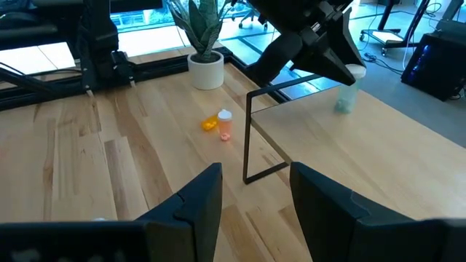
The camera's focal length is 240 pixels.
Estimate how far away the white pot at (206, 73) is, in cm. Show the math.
Real size ~ 9.0 cm
Edges: (189, 73), (223, 69)
Size in pixels = sqrt((223 - 189)**2 + (73 - 69)**2) = 34 px
Depth = focal length * real size / size in pixels = 240 * 9.0 / 34 = 63.5 cm
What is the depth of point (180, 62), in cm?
74.1
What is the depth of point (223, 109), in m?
0.575
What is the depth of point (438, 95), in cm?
229.2
